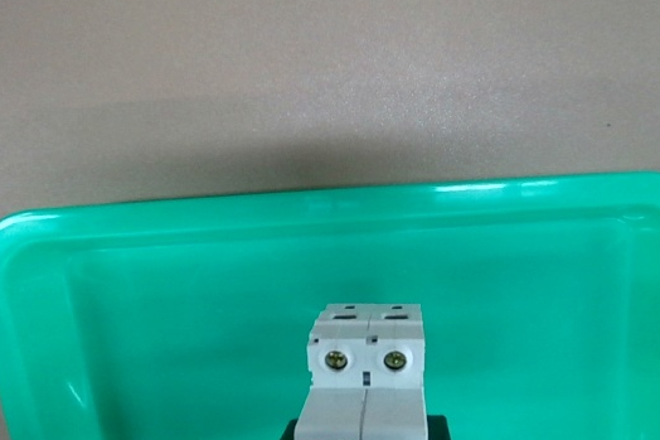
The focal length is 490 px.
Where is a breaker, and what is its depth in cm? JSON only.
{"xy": [360, 430], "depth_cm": 13.1}
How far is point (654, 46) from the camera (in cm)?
22.1
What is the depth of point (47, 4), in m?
0.21
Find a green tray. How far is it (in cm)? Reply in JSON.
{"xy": [153, 320], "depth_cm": 24.4}
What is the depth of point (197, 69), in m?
0.22
